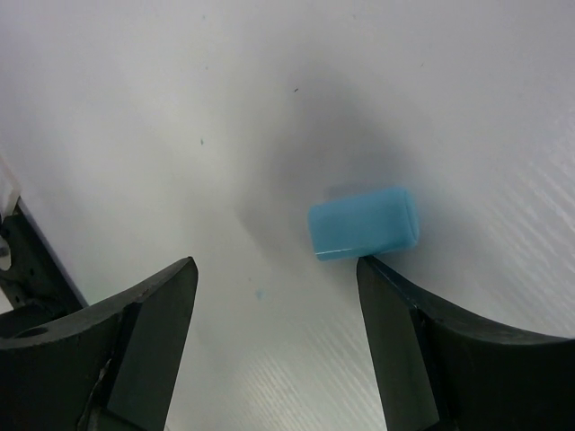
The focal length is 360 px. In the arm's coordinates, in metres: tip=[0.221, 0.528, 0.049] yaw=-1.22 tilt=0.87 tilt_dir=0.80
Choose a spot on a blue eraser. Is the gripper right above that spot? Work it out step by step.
Blue eraser: at (375, 222)
Spot straight below the gripper: (296, 255)
Gap right in the picture ≈ 0.041 m
Gap up in the picture ≈ 0.019 m
Picture right, in the arm's axes = (cos(yaw), sin(yaw)) = (cos(-1.22), sin(-1.22)) = (0.344, -0.939)
Picture up, in the arm's axes = (-sin(yaw), cos(yaw)) = (0.939, 0.344)
Move = gap right · picture right + gap up · picture up = 0.041 · (0.344, -0.939) + 0.019 · (0.939, 0.344) = (0.032, -0.032) m
Goal = tip + move = (0.221, 0.528) + (0.032, -0.032) = (0.253, 0.496) m
Distance to move = √(0.032² + (-0.032)²) = 0.045 m
Lined up (within 0.02 m)? 0.045 ≥ 0.02, so no
